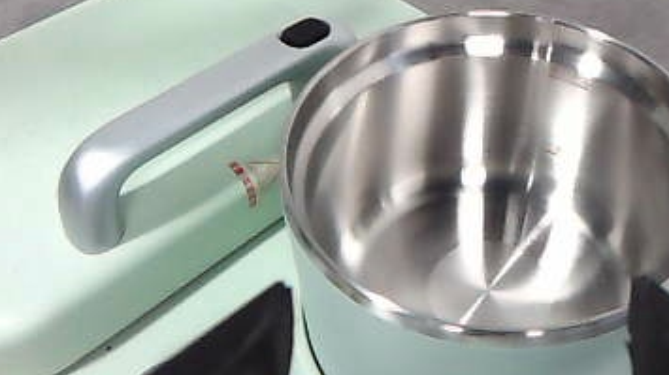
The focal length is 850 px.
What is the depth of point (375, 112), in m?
0.344
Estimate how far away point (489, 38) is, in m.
0.355
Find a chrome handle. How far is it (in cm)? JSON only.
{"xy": [179, 114], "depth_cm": 33.3}
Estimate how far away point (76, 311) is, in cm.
31.7
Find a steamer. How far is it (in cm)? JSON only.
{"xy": [502, 223], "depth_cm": 36.9}
